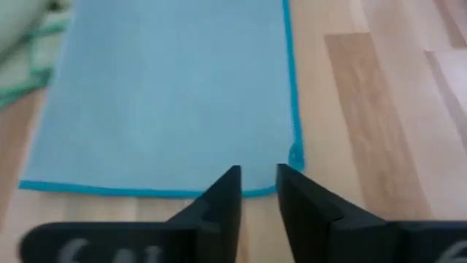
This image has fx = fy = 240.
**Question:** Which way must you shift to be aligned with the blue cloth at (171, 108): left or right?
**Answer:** left

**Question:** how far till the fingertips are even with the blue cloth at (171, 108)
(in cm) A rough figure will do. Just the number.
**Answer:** 10

